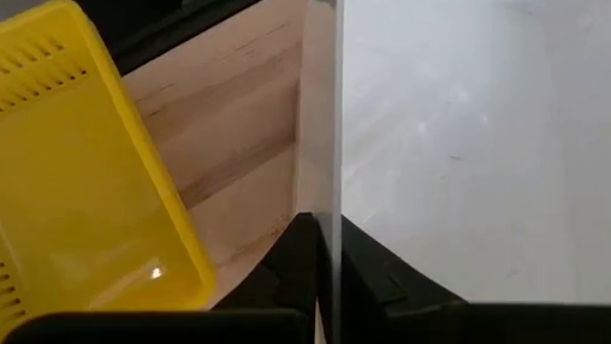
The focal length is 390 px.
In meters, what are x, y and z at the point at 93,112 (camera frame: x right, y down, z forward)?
(-0.126, -0.035, 0.222)

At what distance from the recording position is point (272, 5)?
0.261 meters

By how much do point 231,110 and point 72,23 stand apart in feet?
0.331

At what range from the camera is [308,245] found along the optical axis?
8.2 centimetres

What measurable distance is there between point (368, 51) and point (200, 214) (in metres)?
0.141

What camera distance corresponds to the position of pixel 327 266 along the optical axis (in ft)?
0.281

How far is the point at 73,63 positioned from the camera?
0.206m

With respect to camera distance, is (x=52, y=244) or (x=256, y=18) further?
(x=256, y=18)

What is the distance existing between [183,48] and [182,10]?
0.028 meters

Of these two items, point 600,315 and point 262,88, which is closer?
point 600,315

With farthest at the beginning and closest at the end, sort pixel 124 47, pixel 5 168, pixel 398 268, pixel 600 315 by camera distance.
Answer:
pixel 124 47 > pixel 5 168 > pixel 398 268 > pixel 600 315

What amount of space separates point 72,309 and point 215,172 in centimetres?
11.1

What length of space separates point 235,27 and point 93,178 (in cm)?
13.2

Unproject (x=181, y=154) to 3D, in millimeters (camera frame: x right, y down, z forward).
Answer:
(-79, -11, 242)

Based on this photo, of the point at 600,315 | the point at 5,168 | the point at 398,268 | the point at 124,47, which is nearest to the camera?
the point at 600,315

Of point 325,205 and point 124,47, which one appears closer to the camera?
point 325,205

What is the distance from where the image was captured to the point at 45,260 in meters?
0.210

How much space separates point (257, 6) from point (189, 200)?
0.138 m

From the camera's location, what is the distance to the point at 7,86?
0.637ft

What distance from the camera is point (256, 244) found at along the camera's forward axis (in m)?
0.241

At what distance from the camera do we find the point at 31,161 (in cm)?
21.4

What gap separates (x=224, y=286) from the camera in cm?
23.5

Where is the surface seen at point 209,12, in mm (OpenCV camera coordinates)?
(-65, -108, 257)
